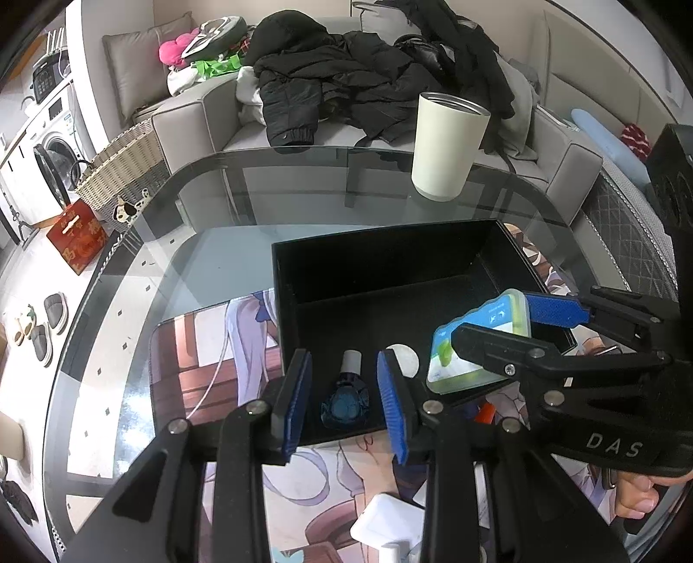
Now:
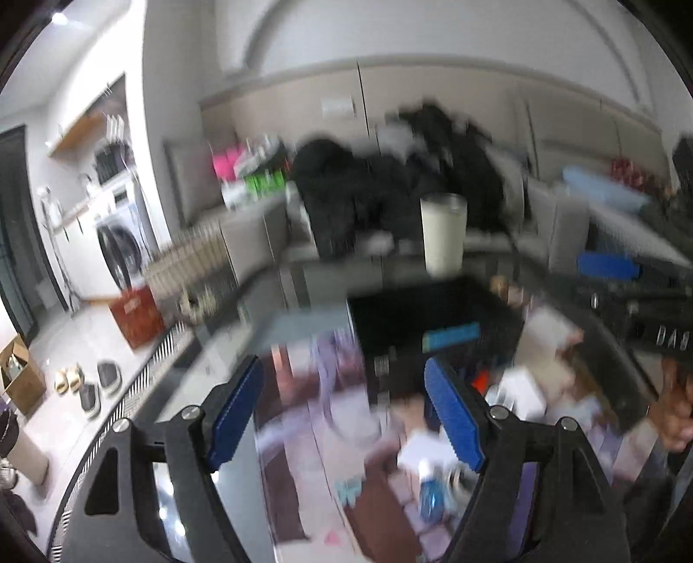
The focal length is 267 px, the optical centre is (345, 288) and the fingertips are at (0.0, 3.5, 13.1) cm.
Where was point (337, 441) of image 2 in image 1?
[270, 495]
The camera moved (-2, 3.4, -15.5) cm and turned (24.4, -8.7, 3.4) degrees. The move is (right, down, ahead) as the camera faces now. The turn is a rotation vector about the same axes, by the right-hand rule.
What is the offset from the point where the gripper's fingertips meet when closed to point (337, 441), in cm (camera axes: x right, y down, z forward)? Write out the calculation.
In image 1: (270, 495)
Lens distortion: too large to triangulate
Depth ≈ 22.0 cm
Right of the camera ≈ -0.7 cm
Down from the camera ≈ 14.3 cm
Offset = (right, down, depth) − fingertips = (-0.7, 14.3, 22.0) − (0.0, 3.5, 13.1) = (-0.7, 10.8, 8.9) cm
Would closing now pinch that exact spot? no
